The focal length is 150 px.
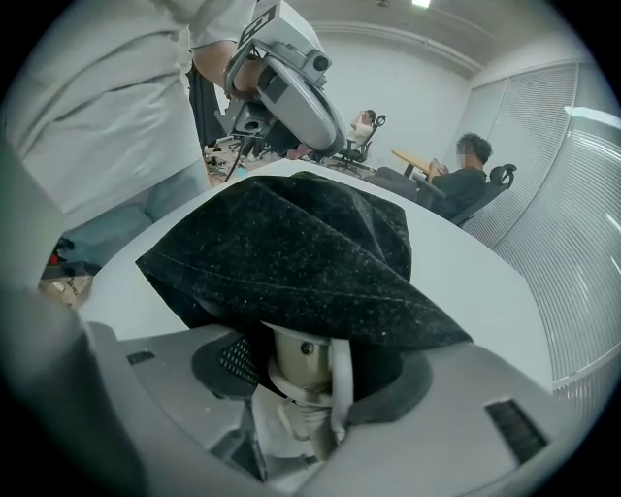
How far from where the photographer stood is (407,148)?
87.30 inches

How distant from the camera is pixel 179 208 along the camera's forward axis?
205 mm

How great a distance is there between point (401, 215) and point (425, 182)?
80.9 cm

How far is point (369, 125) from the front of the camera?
1.965 m

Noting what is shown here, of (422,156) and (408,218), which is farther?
(422,156)

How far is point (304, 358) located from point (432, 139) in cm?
346.0

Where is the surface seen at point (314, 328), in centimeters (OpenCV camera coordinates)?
(0.1, 4.0, 6.5)

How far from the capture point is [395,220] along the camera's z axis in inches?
8.10

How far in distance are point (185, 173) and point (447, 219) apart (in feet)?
4.600

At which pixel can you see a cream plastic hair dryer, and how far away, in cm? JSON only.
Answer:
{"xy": [300, 354], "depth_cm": 7.0}

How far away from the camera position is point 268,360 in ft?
0.249

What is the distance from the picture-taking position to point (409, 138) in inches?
82.39

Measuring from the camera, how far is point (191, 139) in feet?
0.749

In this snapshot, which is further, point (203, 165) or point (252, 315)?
point (203, 165)

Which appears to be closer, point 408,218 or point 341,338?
point 341,338

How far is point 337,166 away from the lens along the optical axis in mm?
2349

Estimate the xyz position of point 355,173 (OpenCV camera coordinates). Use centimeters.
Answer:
(73.6, -121.5, 229.6)

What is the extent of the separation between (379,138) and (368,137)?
0.707m
